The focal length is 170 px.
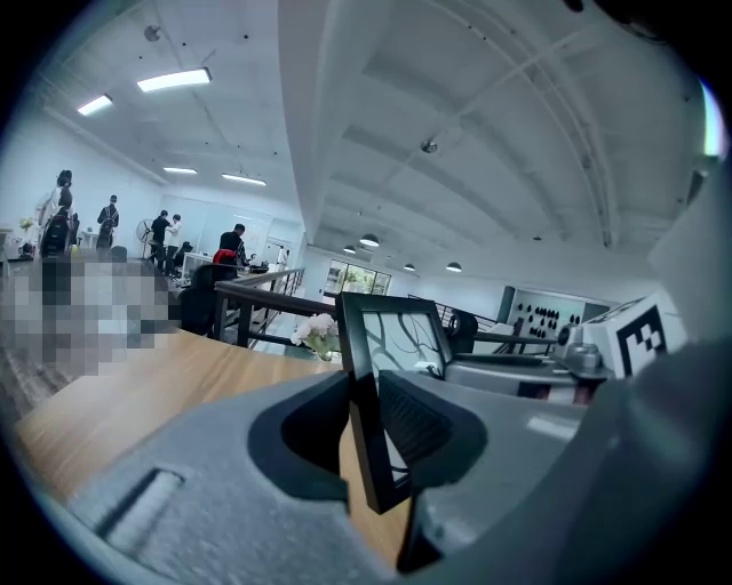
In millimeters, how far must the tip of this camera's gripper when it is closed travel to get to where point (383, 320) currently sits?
35

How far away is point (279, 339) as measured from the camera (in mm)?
849

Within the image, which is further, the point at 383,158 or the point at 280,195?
the point at 280,195

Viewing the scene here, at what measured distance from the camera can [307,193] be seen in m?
2.274

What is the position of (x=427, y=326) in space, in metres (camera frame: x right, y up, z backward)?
(0.053, -0.033, -0.143)

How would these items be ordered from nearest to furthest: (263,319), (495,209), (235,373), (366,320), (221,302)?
(366,320), (235,373), (221,302), (263,319), (495,209)

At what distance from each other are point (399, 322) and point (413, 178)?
4.334 meters

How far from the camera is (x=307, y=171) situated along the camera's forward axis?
164.0cm

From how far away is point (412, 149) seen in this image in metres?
2.628

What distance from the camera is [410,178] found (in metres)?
3.498

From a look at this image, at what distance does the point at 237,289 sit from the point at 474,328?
4.696ft

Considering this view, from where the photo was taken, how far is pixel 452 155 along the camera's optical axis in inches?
98.10

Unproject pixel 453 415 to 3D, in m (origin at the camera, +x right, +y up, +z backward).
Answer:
(0.035, -0.051, -0.055)

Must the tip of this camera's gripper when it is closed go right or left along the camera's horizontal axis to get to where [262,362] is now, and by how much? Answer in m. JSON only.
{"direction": "left", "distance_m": 0.446}

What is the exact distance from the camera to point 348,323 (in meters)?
0.117

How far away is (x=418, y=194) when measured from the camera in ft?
13.241

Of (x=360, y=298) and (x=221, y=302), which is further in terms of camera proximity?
(x=221, y=302)

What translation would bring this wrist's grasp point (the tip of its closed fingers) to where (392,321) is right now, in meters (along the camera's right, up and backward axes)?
(0.013, 0.027, -0.021)

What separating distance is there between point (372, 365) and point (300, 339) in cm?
48.6

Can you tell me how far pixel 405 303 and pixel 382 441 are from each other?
0.106 m

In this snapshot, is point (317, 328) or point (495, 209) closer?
point (317, 328)

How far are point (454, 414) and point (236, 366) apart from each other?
0.773m

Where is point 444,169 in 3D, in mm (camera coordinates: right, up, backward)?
(1609, 2433, -2934)

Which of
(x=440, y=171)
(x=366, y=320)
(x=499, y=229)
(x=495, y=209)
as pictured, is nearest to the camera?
(x=366, y=320)

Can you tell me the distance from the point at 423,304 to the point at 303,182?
7.774 ft

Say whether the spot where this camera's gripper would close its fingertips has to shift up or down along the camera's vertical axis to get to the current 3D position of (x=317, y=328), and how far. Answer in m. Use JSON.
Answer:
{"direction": "down", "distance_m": 0.081}

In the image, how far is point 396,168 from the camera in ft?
10.775
